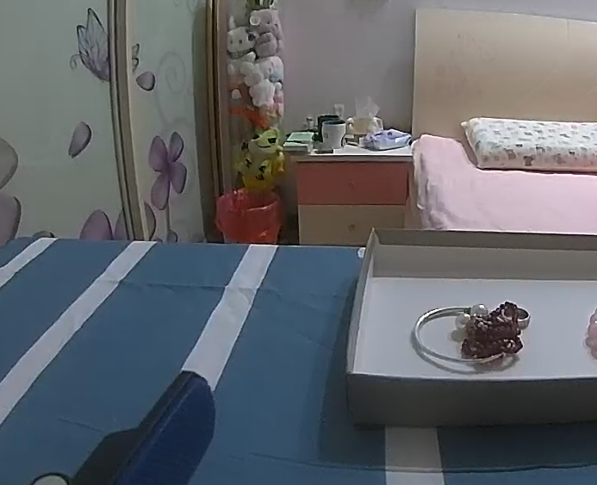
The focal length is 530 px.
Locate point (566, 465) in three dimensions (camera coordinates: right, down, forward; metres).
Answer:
(0.131, 0.117, 0.228)

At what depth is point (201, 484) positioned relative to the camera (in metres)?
0.245

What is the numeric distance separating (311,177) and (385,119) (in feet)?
1.584

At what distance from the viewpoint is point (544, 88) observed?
2046mm

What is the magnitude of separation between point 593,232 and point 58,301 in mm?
1305

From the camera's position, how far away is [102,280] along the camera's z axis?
469 mm

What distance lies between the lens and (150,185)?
69.05 inches

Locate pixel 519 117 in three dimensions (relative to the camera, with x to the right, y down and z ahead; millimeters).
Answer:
(940, -549, 2106)

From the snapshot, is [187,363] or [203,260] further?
[203,260]

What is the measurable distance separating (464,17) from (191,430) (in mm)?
2282

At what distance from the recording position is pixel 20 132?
1.084 metres

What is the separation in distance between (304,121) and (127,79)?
101.1 cm

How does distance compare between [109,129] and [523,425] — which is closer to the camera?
[523,425]

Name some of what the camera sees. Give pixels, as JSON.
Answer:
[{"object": "silver bangle", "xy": [435, 345]}]

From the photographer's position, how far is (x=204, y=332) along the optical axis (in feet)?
1.246

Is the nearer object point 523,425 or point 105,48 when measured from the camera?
point 523,425

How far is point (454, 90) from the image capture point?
2.127 metres

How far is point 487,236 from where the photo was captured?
0.437 m
